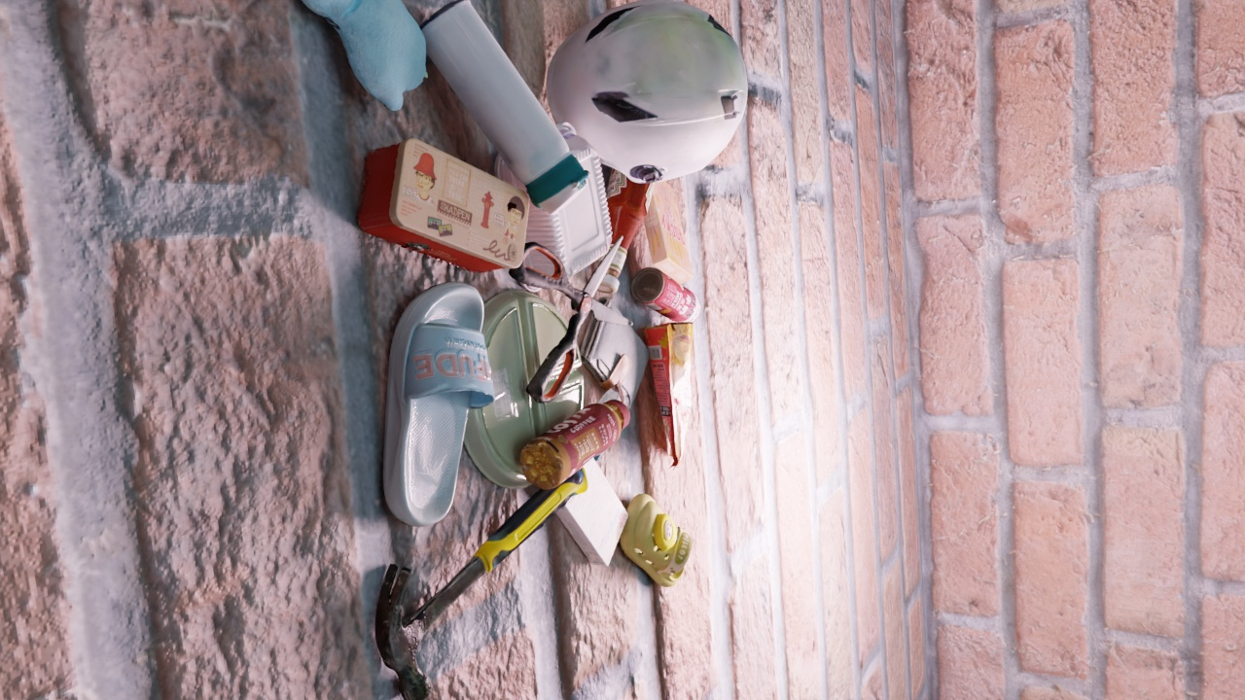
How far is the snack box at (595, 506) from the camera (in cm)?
113.5
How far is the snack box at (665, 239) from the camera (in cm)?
127.9
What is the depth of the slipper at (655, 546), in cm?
126.6
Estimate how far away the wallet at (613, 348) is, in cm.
119.8
